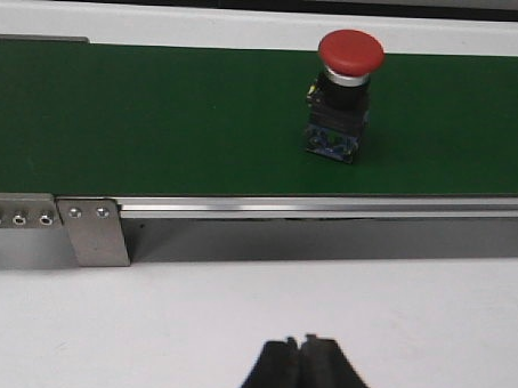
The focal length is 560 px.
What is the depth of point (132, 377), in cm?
34.0
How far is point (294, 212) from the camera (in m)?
0.355
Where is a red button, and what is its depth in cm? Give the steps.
Pixel: (349, 51)
Opposite edges: (318, 53), (383, 53)
Size in the image = 383 - 318 = 65 px
Physical size ≈ 3.7 cm
Depth = focal length * physical size / size in the image = 560 * 3.7 / 65 = 31.9 cm
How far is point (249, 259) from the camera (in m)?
0.400
